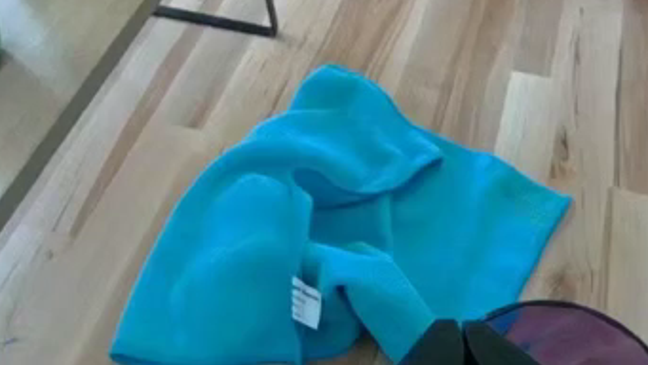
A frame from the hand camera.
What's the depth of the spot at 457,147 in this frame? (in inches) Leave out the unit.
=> 18.1
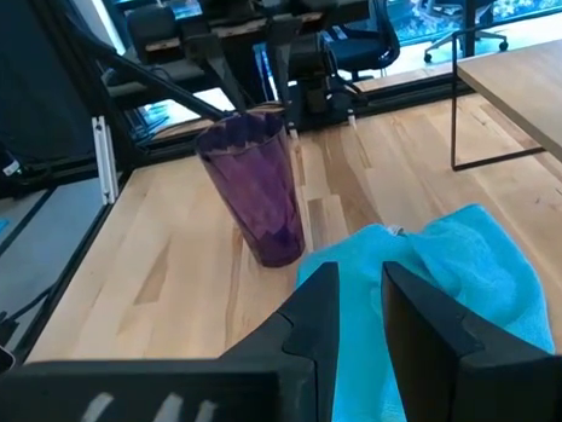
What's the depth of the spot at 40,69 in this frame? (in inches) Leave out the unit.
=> 98.5
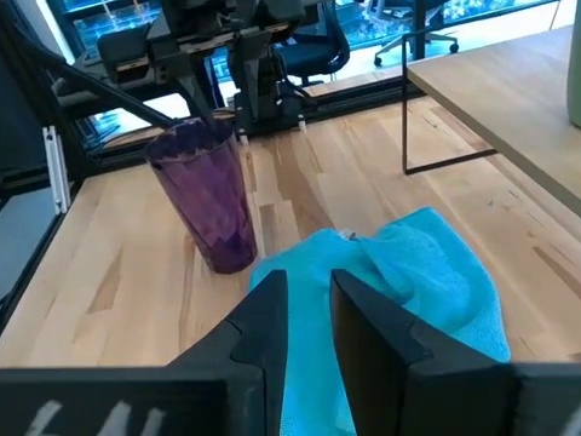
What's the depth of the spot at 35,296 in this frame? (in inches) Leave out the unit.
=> 18.6
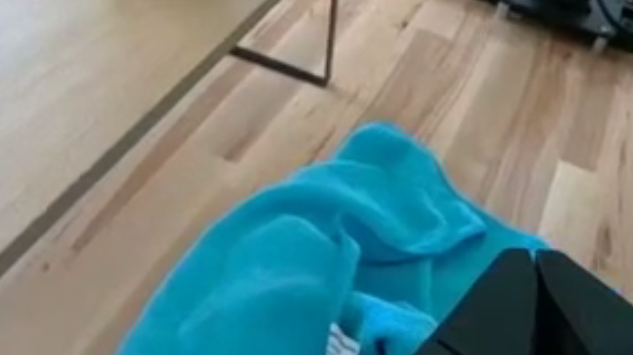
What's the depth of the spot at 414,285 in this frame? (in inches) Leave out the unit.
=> 18.0
